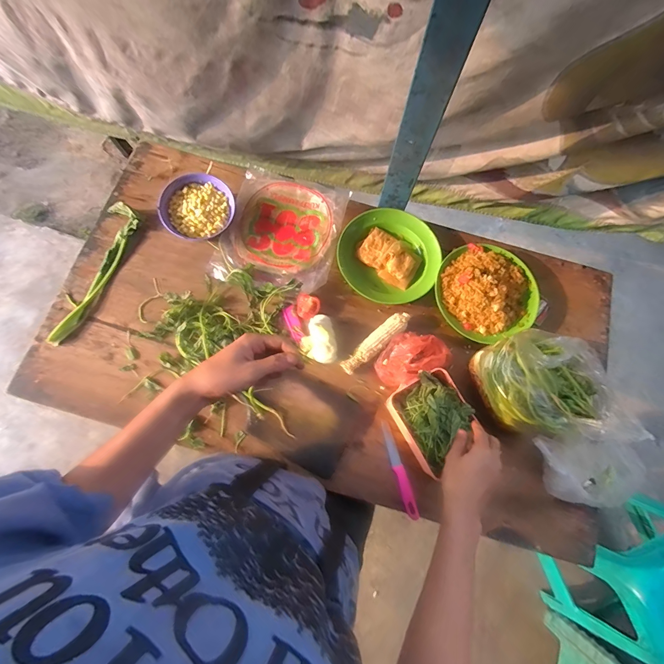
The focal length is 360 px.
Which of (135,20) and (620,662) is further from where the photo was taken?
(620,662)

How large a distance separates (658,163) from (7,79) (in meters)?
1.604

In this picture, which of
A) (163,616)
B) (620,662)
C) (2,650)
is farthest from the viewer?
(620,662)

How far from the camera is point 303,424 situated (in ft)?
2.190

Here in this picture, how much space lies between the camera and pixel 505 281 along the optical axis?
0.760 m

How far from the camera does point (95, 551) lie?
228 mm

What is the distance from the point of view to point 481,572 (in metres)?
1.481

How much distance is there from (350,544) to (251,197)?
69.6 cm

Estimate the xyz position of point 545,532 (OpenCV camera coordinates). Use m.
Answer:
(0.395, 0.371, 0.659)

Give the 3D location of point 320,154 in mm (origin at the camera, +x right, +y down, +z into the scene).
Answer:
(-31, -473, 950)

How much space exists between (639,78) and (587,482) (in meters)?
0.676

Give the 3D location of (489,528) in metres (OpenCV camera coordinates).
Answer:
(0.293, 0.365, 0.659)

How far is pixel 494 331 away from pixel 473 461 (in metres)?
0.321

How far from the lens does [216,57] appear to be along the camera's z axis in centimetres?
67.6

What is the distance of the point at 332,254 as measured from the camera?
76.7 cm

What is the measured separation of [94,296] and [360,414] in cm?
58.3

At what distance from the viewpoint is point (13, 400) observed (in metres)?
1.533

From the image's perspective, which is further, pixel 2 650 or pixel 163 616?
pixel 163 616

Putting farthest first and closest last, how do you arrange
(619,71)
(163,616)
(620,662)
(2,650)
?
(620,662) → (619,71) → (163,616) → (2,650)

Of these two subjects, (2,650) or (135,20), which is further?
(135,20)

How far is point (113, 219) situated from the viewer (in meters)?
0.766

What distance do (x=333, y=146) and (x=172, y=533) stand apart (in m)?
0.886

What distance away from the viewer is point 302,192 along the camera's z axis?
2.621 ft
